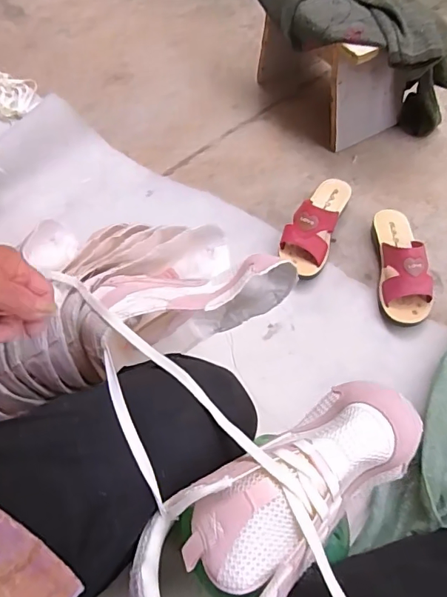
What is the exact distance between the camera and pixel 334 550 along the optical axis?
402 millimetres

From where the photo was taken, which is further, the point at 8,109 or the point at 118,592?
the point at 8,109

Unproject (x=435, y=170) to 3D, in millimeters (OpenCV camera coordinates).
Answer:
(420, -253, 944)

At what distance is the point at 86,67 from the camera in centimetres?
119.4

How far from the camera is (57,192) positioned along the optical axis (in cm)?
96.7

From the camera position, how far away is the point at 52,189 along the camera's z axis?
96.7 cm

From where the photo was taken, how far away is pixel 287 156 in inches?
39.54

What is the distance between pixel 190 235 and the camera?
54.6cm

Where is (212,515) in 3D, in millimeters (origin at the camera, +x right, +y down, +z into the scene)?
(-8, 154, 337)

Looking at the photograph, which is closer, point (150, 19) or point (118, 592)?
point (118, 592)

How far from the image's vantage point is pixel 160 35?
126.8 cm

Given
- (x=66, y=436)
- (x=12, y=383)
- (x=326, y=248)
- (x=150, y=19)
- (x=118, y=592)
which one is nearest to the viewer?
(x=66, y=436)

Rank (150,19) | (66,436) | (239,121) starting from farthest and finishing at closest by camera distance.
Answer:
(150,19)
(239,121)
(66,436)

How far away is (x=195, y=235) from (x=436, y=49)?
57.5 centimetres

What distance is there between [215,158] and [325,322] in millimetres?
441

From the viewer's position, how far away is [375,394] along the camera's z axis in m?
0.37

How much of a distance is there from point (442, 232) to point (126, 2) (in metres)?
1.09

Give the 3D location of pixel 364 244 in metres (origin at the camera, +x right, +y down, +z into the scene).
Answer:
(0.258, -0.100, 0.872)

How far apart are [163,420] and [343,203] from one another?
649mm

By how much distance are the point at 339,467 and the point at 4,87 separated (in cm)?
119.1

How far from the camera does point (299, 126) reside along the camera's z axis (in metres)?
1.03

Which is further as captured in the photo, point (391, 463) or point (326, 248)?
point (326, 248)

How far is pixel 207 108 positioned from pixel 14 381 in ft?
2.64
